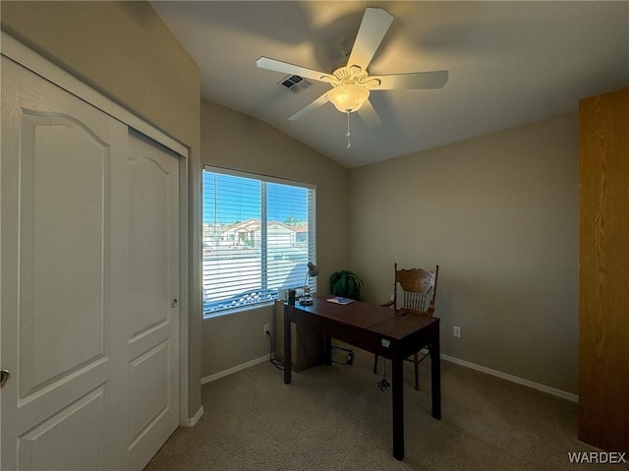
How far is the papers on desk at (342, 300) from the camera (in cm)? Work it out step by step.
Edges: (327, 298), (352, 303)
Actual size: about 26.2 cm
Apparent size = sqrt((352 - 327)^2 + (303 - 298)^2) = 25 px
Focal length: about 270 px
Distance from the camera = focal length * actual size / apparent size = 270 * 26.2 / 25 = 283.0 cm
